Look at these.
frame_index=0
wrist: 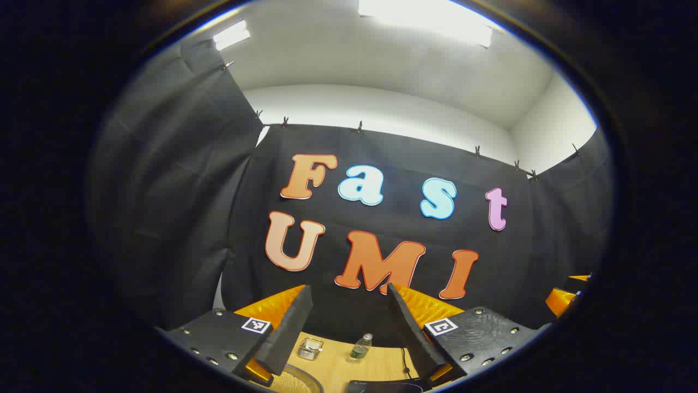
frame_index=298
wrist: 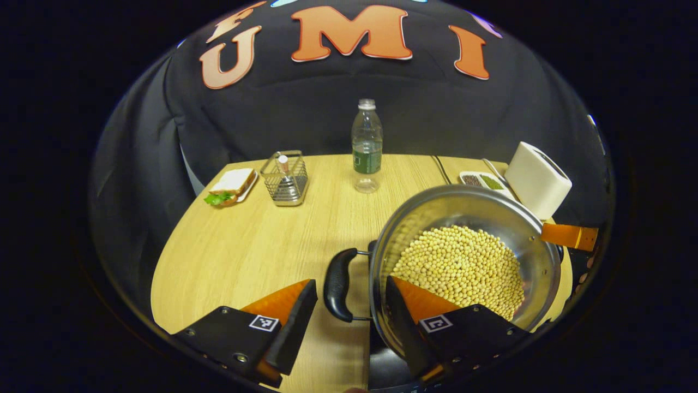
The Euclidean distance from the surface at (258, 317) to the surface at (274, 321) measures 1.0 cm.
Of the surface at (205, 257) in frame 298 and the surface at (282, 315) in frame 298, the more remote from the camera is the surface at (205, 257) in frame 298.
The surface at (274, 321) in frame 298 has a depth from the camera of 6.1 cm.
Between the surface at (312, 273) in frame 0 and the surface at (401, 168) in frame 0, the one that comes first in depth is the surface at (312, 273) in frame 0.
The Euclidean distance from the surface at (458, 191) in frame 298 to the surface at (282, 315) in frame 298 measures 22.6 cm.
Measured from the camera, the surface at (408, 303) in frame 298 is 8.9 cm away.
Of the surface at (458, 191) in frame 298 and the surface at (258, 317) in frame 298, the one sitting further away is the surface at (458, 191) in frame 298.
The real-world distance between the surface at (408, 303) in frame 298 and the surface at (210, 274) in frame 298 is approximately 31.9 cm.
